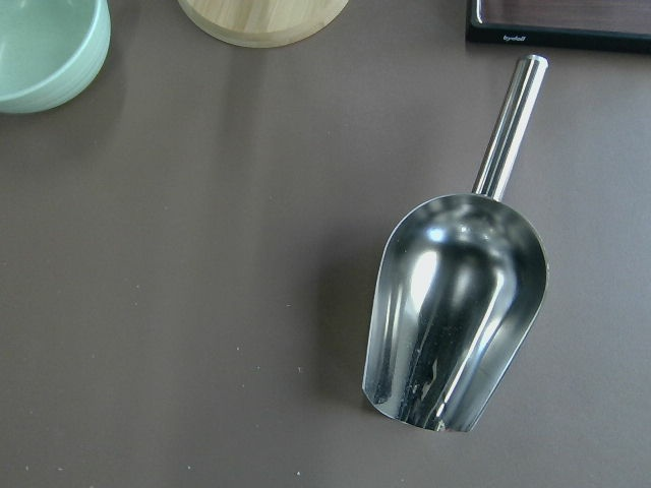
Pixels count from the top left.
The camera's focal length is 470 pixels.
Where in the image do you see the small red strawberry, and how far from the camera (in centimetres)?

The camera can't see the small red strawberry from here.

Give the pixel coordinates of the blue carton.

I can't answer that: there isn't a blue carton in the photo.

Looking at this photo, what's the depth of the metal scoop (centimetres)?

approx. 29.1 cm

